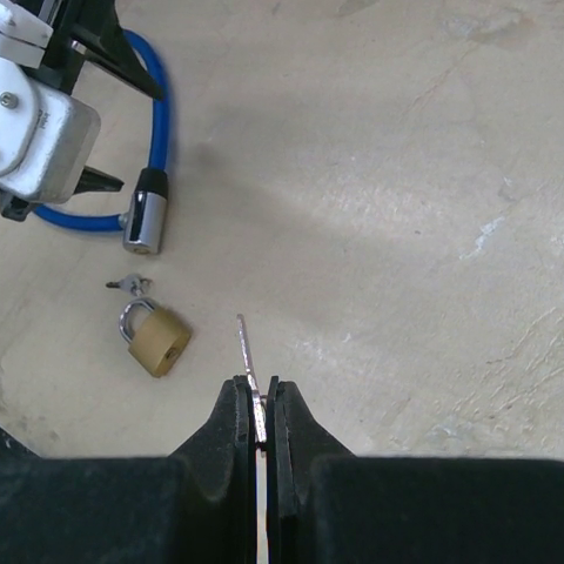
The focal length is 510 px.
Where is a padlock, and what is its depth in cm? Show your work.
Pixel: (160, 340)
Edge pixels: (132, 353), (172, 313)
Size in the image = √((172 - 132)² + (353 - 313)²) = 57 px
Actual size ≈ 3.8 cm
Depth = focal length × actual size / size in the image = 510 × 3.8 / 57 = 34.0 cm
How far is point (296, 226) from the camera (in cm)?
32.0
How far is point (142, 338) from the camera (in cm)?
33.5
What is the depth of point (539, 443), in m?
0.231
